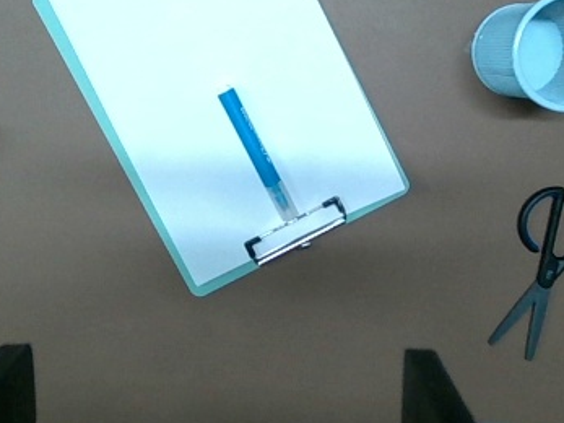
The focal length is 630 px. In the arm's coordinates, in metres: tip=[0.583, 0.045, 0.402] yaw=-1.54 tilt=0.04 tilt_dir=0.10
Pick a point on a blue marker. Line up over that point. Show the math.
Blue marker: pixel (231, 101)
Where the gripper would land: (250, 169)
Error right in the image ≈ -0.015 m
Error up in the image ≈ 0.060 m
Image right, in the arm's axes = (cos(yaw), sin(yaw)) = (cos(-1.54), sin(-1.54)) = (0.031, -1.000)
Image up, in the arm's axes = (-sin(yaw), cos(yaw)) = (1.000, 0.031)
Move = error right × image right + error up × image up = -0.015 × (0.031, -1.000) + 0.060 × (1.000, 0.031) = (0.060, 0.017) m
New position = tip + move = (0.583, 0.045) + (0.060, 0.017) = (0.643, 0.062) m
Distance to move = √(0.060² + 0.017²) = 0.062 m
Already lined up (within 0.02 m)? 0.062 ≥ 0.02, so no
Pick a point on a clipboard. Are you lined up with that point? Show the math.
Clipboard: pixel (202, 7)
Where the gripper would land: (250, 169)
Error right in the image ≈ -0.040 m
Error up in the image ≈ 0.143 m
Image right, in the arm's axes = (cos(yaw), sin(yaw)) = (cos(-1.54), sin(-1.54)) = (0.031, -1.000)
Image up, in the arm's axes = (-sin(yaw), cos(yaw)) = (1.000, 0.031)
Move = error right × image right + error up × image up = -0.040 × (0.031, -1.000) + 0.143 × (1.000, 0.031) = (0.142, 0.044) m
New position = tip + move = (0.583, 0.045) + (0.142, 0.044) = (0.725, 0.089) m
Distance to move = √(0.142² + 0.044²) = 0.149 m
Lined up (within 0.02 m)? 0.149 ≥ 0.02, so no
